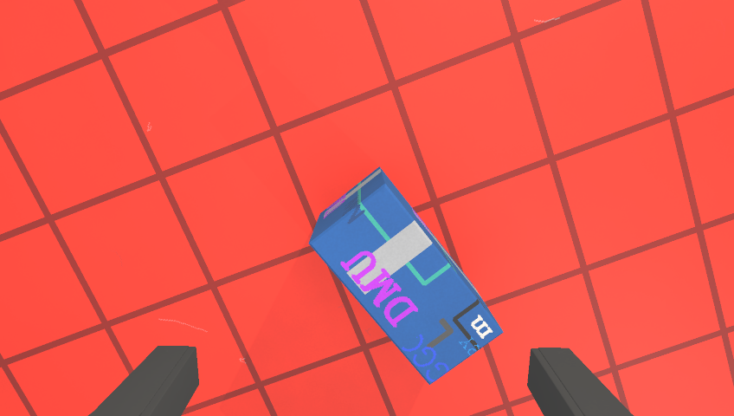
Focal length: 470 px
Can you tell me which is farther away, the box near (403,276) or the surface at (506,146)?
surface at (506,146)

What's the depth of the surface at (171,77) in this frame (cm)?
20.4

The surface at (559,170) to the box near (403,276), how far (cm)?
9.6

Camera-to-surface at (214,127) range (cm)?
20.9

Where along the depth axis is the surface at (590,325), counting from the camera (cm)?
23.1

